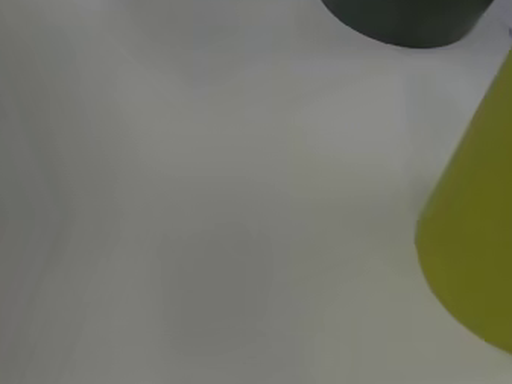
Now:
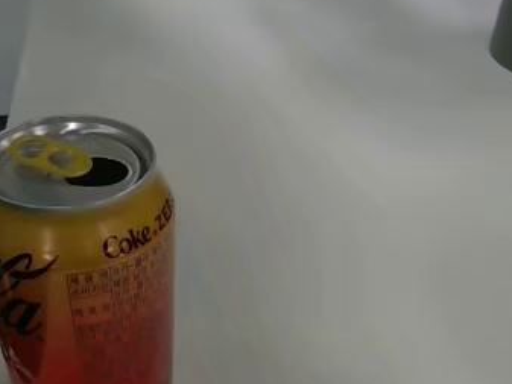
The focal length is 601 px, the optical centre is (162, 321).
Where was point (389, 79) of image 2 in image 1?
[204, 10]
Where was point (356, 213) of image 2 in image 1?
[115, 183]
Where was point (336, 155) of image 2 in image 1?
[119, 113]
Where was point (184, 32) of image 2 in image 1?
out of view
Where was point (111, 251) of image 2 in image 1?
out of view
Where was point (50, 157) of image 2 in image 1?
out of view
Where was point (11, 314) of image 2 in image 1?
out of view
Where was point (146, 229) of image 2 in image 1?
out of view
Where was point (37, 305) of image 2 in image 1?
out of view
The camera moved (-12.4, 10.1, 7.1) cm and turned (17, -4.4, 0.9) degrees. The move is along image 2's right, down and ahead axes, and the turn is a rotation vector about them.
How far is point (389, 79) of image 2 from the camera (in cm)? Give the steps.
In image 1: (204, 10)
Lens distortion: small
With the camera's turn undone = (204, 10) rotated by (-17, 4.4, -0.9) degrees = (241, 209)
Disparity in x = 241 - 389 = -148 px
Pixels from centre = 241 - 162 = 79 px
Depth = (focal length * move right - pixels from centre * move ahead) / disparity = (601 * (-12.4) - 79 * 7.1) / (-148) = (-7452.4 - 560.9) / (-148) = -8013.3 / (-148) = 54.1 cm
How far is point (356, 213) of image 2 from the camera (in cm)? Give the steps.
In image 1: (115, 183)
Lens distortion: small
With the camera's turn undone = (115, 183) rotated by (-17, 4.4, -0.9) degrees = (161, 364)
Disparity in x = 161 - 356 = -195 px
Pixels from centre = 161 - 162 = -1 px
Depth = (focal length * move right - pixels from centre * move ahead) / disparity = (601 * (-12.4) - (-1) * 7.1) / (-195) = (-7452.4 - (-7.1)) / (-195) = -7445.3 / (-195) = 38.2 cm
